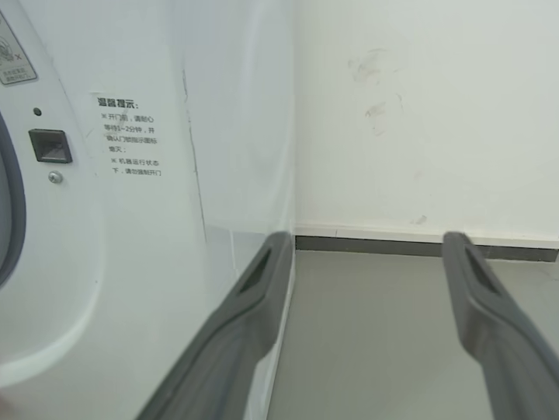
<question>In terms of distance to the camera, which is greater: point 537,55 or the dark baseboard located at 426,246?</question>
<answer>dark baseboard located at 426,246</answer>
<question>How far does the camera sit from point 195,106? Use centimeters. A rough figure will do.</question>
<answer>26</answer>
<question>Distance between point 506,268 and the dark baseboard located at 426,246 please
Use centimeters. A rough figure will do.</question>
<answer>22</answer>
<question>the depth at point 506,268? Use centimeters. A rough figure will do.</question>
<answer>89</answer>
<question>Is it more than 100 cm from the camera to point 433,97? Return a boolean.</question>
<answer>false</answer>
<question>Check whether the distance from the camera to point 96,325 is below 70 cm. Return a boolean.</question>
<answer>true</answer>
